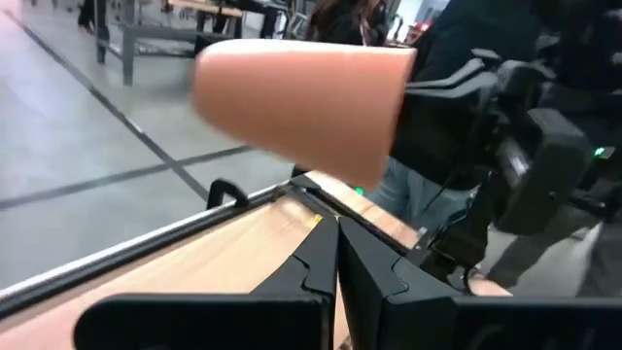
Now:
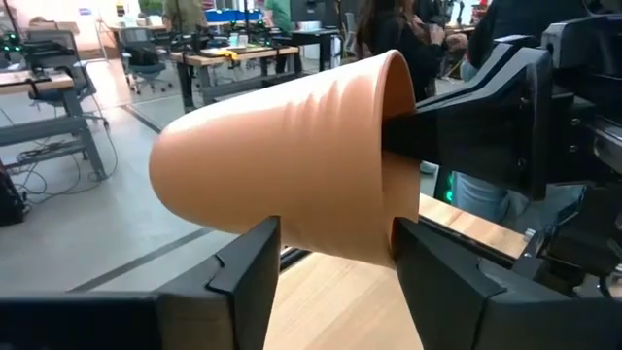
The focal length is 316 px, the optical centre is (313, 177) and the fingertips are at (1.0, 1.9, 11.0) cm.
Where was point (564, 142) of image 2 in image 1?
[485, 141]
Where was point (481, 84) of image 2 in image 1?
[452, 86]
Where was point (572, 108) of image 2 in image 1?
[498, 121]
